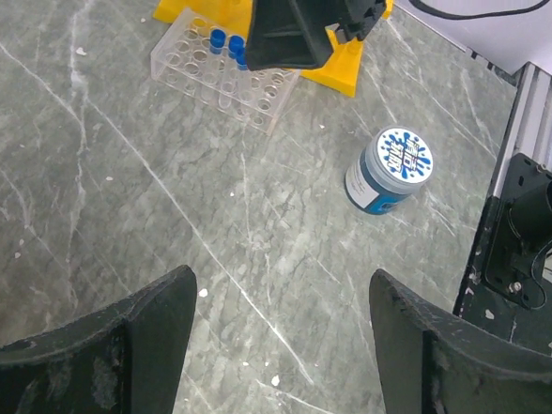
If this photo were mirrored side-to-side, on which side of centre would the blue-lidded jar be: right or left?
Left.

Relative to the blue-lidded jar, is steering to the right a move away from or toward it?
Toward.

